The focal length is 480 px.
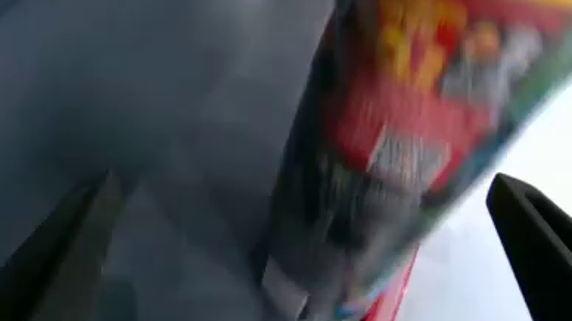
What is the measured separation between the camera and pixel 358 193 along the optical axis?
146mm

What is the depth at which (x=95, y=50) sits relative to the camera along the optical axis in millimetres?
328

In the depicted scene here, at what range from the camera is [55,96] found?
0.991ft

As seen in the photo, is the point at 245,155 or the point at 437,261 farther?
the point at 437,261

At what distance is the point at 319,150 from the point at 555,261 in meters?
0.070

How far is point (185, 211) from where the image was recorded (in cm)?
26.8

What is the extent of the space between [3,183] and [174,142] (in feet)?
0.322

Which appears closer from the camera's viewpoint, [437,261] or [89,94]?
[89,94]

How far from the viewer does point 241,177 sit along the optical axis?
0.285 m

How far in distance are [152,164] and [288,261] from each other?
0.125m

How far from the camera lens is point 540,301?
0.104 metres

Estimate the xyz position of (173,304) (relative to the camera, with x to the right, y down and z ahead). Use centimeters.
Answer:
(-5.7, 7.3, 23.7)

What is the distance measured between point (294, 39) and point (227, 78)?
0.062m

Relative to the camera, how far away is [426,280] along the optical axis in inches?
51.09

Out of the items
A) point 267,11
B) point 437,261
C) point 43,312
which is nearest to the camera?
point 43,312

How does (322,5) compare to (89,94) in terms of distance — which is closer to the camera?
(89,94)

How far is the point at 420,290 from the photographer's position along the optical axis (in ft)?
4.199

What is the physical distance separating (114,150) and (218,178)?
6.5 cm

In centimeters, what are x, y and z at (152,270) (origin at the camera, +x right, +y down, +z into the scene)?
(-7.0, 5.8, 24.6)

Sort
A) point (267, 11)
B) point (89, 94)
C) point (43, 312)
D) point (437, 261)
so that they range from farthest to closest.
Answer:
point (437, 261) > point (267, 11) > point (89, 94) > point (43, 312)

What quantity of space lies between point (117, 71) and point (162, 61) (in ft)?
0.101

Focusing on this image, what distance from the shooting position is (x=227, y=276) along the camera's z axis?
249 millimetres

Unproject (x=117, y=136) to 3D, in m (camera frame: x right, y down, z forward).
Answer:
(-0.102, -0.014, 0.291)
